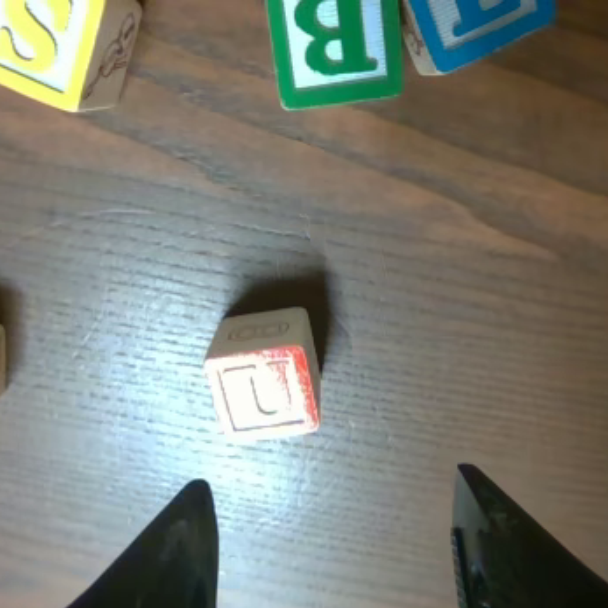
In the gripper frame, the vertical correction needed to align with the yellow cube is seven centimetres up.
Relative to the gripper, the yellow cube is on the left.
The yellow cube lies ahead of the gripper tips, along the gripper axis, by eight centimetres.
